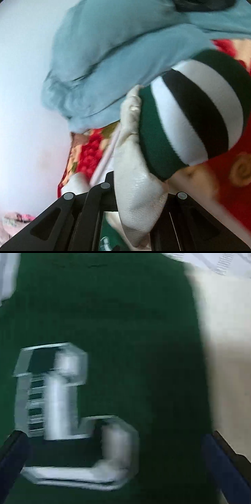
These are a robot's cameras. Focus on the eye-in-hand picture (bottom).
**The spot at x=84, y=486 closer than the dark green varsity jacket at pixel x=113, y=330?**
yes

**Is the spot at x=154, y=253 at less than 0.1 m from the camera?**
no

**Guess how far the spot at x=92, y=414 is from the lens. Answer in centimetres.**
around 18.4 cm

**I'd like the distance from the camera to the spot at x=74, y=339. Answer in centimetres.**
around 20.0 cm

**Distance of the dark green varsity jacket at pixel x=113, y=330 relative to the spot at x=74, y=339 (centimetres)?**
around 4.0 cm

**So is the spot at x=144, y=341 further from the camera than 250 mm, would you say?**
no

